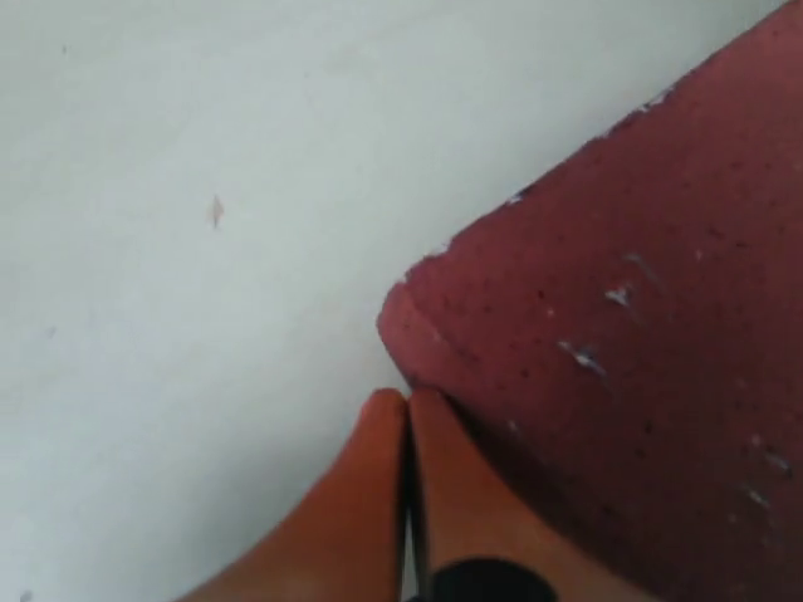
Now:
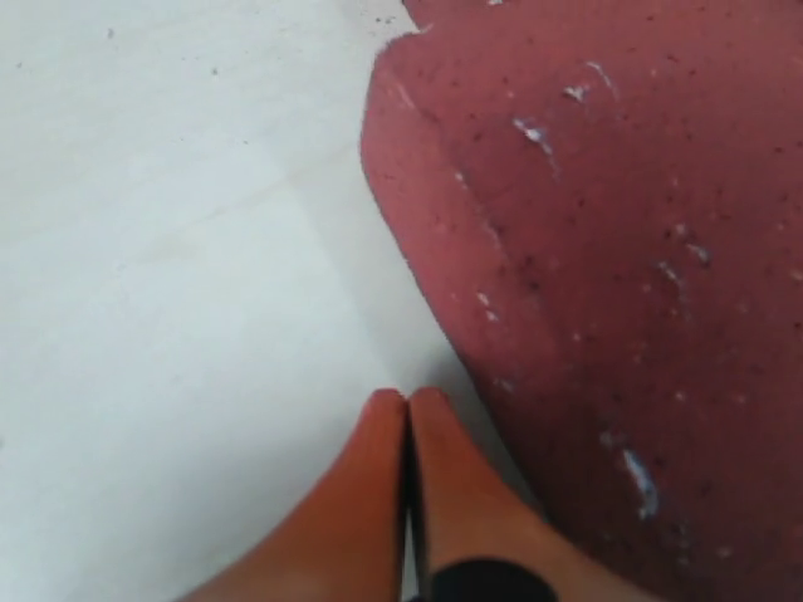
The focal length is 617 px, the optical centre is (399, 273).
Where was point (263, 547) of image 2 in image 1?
on the gripper
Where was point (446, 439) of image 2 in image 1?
on the gripper
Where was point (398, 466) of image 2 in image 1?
on the gripper
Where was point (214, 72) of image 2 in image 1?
out of view
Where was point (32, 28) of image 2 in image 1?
out of view
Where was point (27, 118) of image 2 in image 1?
out of view
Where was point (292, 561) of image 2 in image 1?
on the gripper
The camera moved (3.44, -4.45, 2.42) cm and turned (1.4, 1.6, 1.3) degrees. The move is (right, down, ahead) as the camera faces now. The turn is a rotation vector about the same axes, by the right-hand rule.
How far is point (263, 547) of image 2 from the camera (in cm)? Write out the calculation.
Match in image 1: it moves with the camera, so can't triangulate
Depth ≈ 6.8 cm
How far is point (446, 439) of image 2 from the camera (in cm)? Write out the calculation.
Match in image 1: it moves with the camera, so can't triangulate
Depth ≈ 9.4 cm
